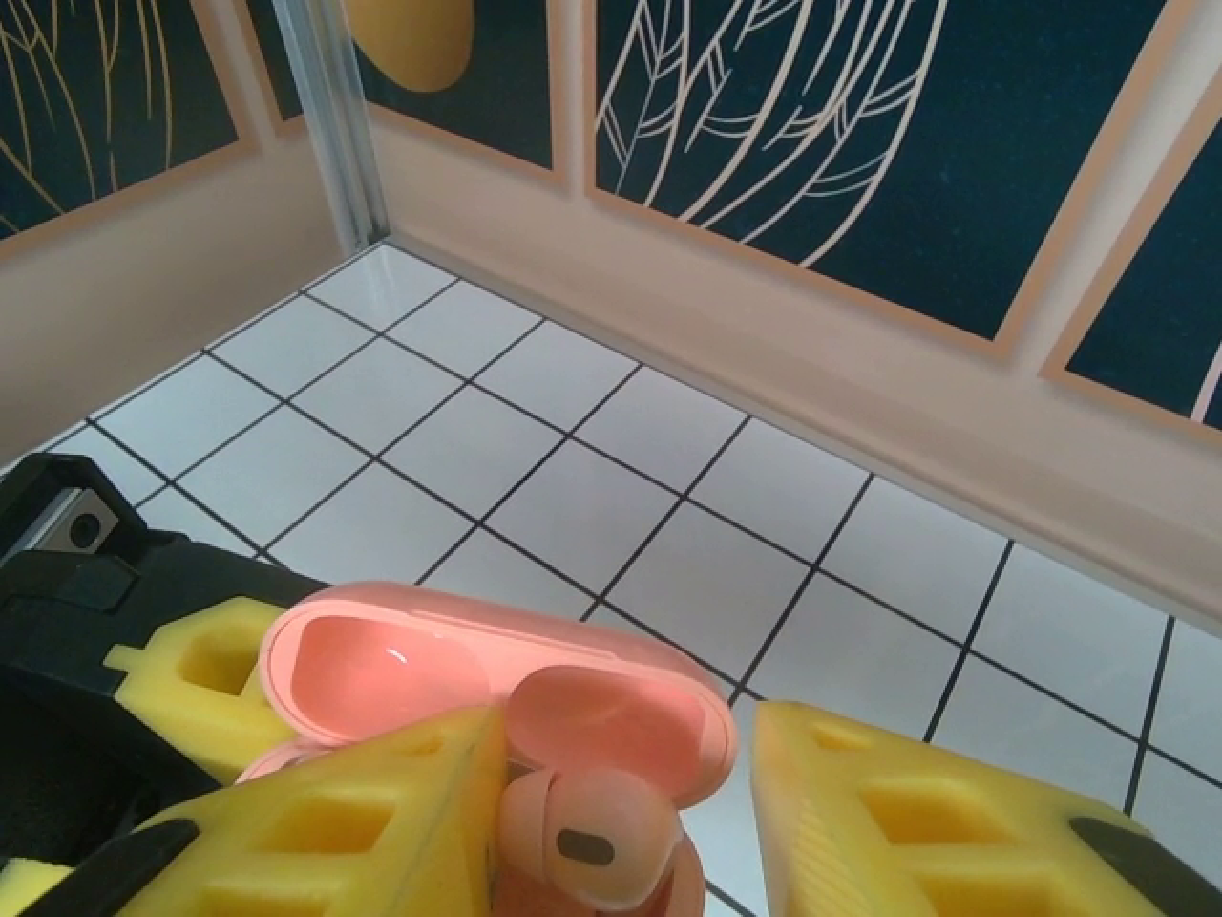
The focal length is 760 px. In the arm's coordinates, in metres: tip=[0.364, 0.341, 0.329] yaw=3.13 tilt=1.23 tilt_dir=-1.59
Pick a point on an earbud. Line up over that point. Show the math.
Earbud: pixel (596, 835)
Where the gripper would land: (626, 750)
Gap right in the image ≈ -0.003 m
Gap up in the image ≈ -0.013 m
Image right, in the arm's axes = (cos(yaw), sin(yaw)) = (cos(3.13), sin(3.13)) = (-1.000, 0.012)
Image up, in the arm's axes = (-sin(yaw), cos(yaw)) = (-0.012, -1.000)
Move = gap right × image right + gap up × image up = -0.003 × (-1.000, 0.012) + (-0.013) × (-0.012, -1.000) = (0.003, 0.013) m
Goal = tip + move = (0.364, 0.341) + (0.003, 0.013) = (0.367, 0.354) m
Distance to move = √(0.003² + 0.013²) = 0.013 m
Lined up to begin with (within 0.02 m)? 0.013 < 0.02, so yes
